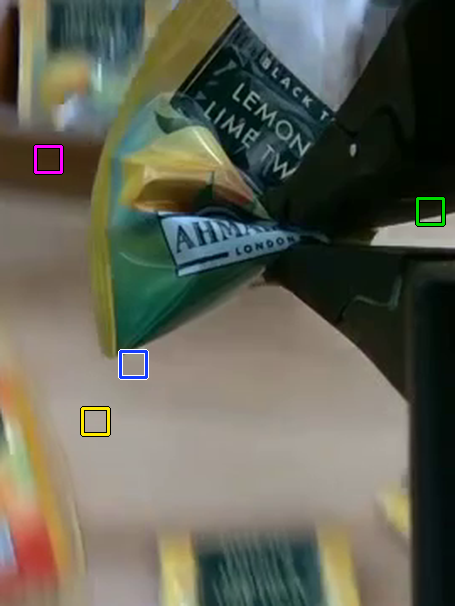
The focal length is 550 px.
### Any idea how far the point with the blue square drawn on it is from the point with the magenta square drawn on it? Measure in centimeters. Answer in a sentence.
The estimated distance from the point with the magenta square drawn on it to the point with the blue square drawn on it is 10.3 centimetres.

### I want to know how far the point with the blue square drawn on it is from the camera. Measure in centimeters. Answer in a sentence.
The photo places the point with the blue square drawn on it at a depth of 22.1 centimetres.

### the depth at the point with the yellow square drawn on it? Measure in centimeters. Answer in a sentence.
In this image, the depth of the point with the yellow square drawn on it is roughly 21.2 centimetres.

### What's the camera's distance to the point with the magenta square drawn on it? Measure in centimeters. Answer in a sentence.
The point with the magenta square drawn on it sits 24.5 centimetres from the camera.

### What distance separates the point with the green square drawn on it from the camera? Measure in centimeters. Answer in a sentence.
The distance between the camera and the point with the green square drawn on it comes out to 8.9 centimetres.

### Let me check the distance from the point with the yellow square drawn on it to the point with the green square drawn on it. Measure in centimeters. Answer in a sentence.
distance from the point with the yellow square drawn on it to the point with the green square drawn on it is roughly 16.0 centimetres

